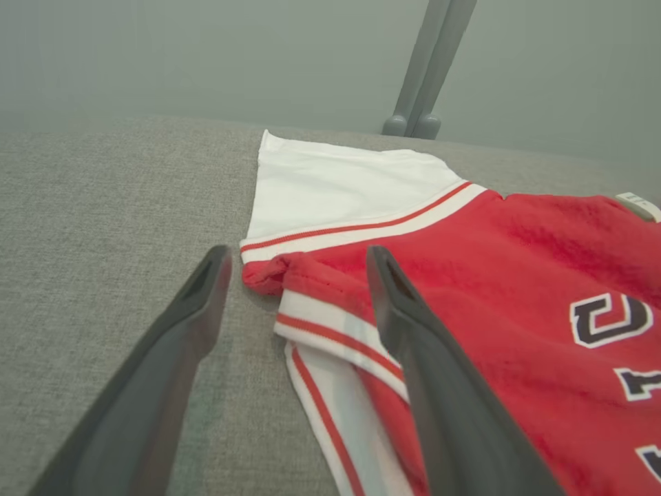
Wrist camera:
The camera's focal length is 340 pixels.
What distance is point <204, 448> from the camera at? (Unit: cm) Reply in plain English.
That's 11.1 cm.
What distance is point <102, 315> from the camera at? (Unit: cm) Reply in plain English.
That's 13.4 cm.
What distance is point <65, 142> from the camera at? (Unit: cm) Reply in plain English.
That's 21.4 cm.
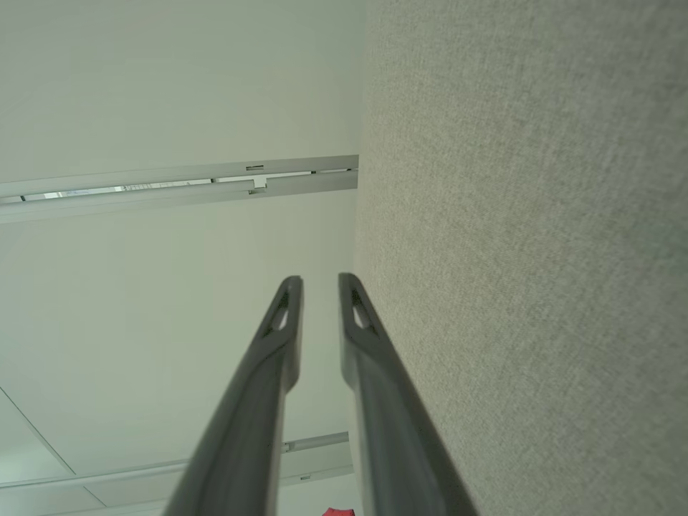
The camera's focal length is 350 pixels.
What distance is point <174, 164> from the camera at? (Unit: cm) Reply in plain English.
That's 62.4 cm.
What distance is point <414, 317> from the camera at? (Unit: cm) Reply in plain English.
That's 29.7 cm.
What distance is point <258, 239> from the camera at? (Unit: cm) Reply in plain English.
That's 75.5 cm.
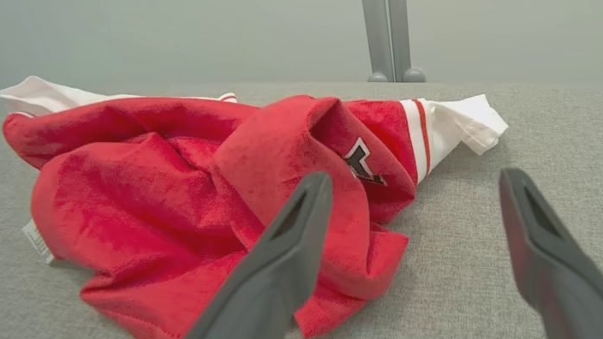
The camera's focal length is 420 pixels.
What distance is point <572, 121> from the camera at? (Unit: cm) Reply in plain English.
That's 29.8 cm.
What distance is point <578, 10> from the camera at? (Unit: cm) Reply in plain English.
That's 56.6 cm.
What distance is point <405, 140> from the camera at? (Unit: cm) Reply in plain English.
That's 23.2 cm.
